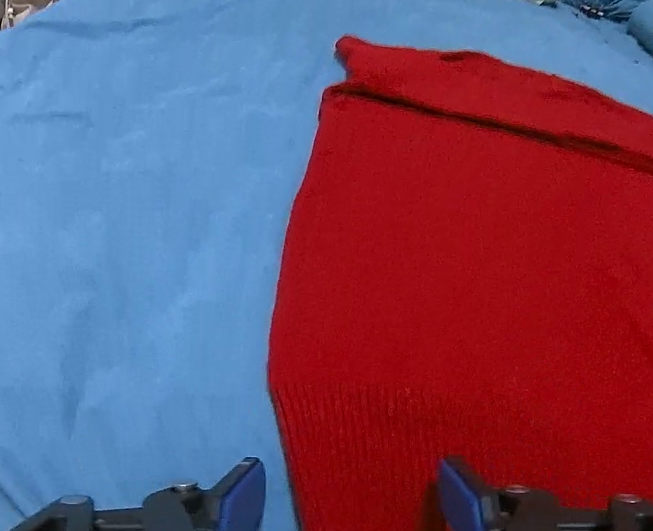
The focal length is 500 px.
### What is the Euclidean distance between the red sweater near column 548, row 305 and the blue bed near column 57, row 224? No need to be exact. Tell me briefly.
Roughly 26 centimeters.

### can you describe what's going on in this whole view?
a red knitted garment with a ribbed section is lying on a blue cloth surface, running off the right side of the view. two dark gripper fingers with blue pads poke in along the bottom edge. a few partly cut-off items show at the top corners.

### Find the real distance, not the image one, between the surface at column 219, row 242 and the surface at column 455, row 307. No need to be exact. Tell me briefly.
The distance is about 12 centimeters.

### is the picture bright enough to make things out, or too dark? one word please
bright

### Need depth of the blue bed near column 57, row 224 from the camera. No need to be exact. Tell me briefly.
Depth: 24 centimeters.

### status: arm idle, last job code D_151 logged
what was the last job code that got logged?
it was D_151

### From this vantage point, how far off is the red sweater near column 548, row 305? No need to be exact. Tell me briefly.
Estimated at 24 centimeters.

